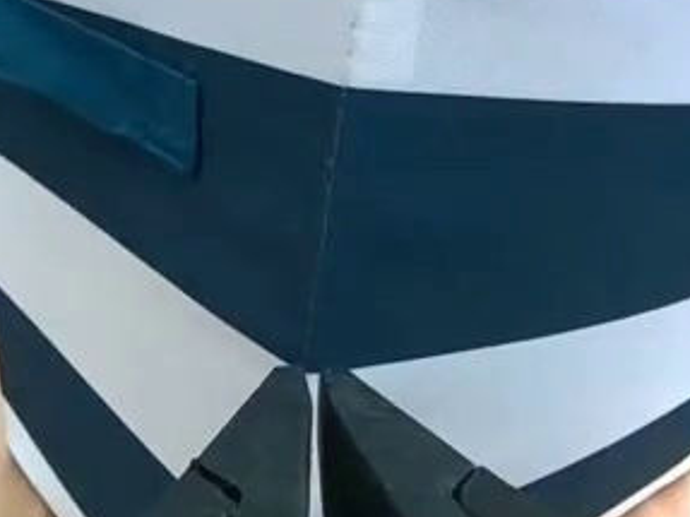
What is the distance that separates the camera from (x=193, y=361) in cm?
21.0

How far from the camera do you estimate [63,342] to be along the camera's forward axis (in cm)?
28.2

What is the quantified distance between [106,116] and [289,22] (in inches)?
2.83

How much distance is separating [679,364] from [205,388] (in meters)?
0.19

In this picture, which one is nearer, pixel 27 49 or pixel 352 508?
pixel 352 508

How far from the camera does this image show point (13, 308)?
32.0 centimetres

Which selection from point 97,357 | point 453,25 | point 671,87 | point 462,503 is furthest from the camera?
point 97,357

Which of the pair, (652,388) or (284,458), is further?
(652,388)

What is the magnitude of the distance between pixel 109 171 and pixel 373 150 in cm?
10.0

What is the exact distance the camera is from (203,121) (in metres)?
0.18

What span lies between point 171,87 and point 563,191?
96 mm

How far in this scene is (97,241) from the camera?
0.24 meters

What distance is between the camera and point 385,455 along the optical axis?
0.260ft

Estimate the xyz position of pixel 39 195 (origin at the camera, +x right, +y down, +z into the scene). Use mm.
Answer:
(-108, -22, 267)

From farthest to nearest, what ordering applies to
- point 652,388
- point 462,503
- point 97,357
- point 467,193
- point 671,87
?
point 652,388 > point 97,357 > point 671,87 > point 467,193 > point 462,503

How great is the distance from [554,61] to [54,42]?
126 millimetres

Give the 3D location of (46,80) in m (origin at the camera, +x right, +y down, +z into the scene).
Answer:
(-0.080, -0.048, 0.204)

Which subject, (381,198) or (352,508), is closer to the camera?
(352,508)

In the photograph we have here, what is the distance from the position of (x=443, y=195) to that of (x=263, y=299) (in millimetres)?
46

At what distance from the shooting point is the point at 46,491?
334 millimetres

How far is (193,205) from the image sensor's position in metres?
0.19

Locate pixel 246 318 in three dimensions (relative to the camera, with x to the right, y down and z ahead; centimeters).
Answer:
(-2.4, 1.4, 18.6)

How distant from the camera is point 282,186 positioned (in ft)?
0.54
